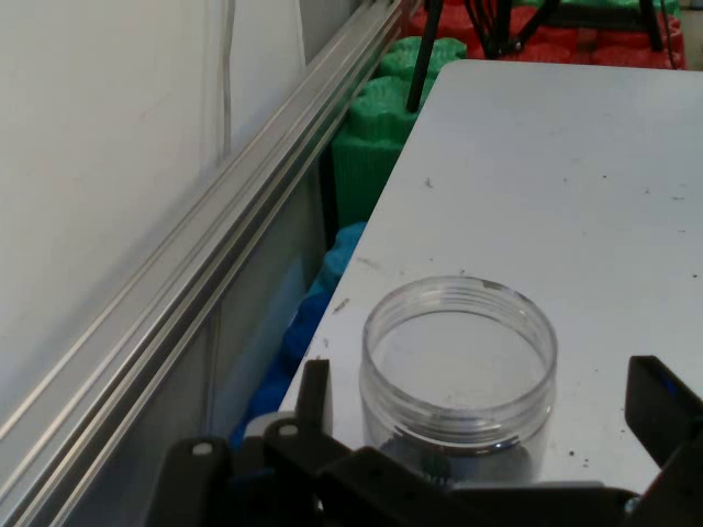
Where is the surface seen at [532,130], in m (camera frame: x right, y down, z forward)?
(0.184, -0.137, 0.680)

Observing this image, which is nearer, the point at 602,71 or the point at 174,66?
the point at 174,66

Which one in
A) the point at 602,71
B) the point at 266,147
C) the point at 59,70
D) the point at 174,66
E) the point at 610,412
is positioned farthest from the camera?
the point at 602,71

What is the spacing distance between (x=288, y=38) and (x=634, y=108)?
429 millimetres

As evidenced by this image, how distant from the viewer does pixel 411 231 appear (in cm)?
56.1

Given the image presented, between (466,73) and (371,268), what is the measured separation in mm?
377

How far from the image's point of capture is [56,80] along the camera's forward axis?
48.7 cm

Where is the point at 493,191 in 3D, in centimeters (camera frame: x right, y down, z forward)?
(12.8, -6.5, 59.9)

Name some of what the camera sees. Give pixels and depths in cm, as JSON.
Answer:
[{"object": "jar", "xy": [459, 362], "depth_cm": 22.0}]

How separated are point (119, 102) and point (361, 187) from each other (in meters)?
0.401

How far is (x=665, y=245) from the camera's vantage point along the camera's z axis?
0.523 m

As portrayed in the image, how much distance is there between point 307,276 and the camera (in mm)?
1081

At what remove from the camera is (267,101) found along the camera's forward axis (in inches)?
32.48

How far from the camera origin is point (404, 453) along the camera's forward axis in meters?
0.204

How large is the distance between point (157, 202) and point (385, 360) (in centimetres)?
47.2

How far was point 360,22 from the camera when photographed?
1003 mm

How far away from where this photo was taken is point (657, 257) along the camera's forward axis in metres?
0.512

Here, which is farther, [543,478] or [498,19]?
[498,19]
